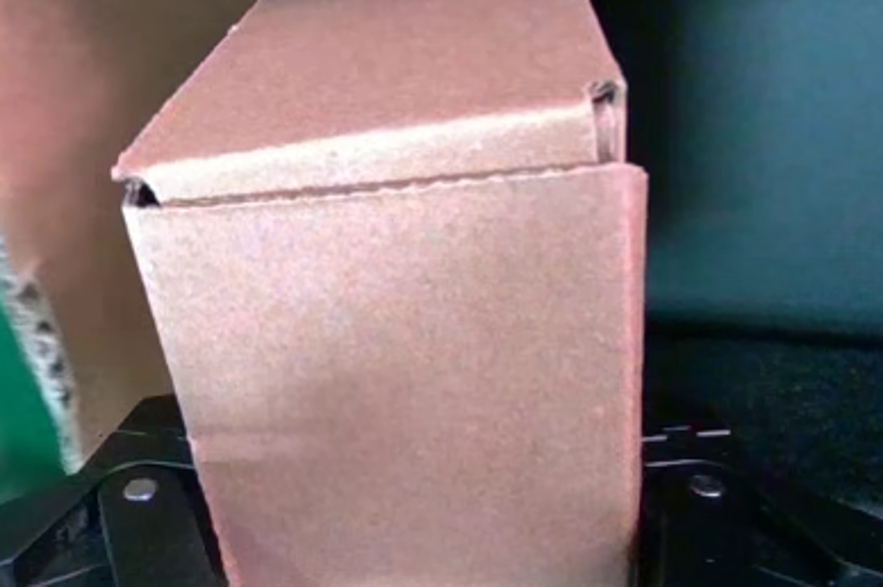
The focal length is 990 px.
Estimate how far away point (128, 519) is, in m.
0.122
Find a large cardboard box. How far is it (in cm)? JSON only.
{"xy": [383, 212], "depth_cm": 10.5}
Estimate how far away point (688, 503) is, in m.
0.125
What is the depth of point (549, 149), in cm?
10.0
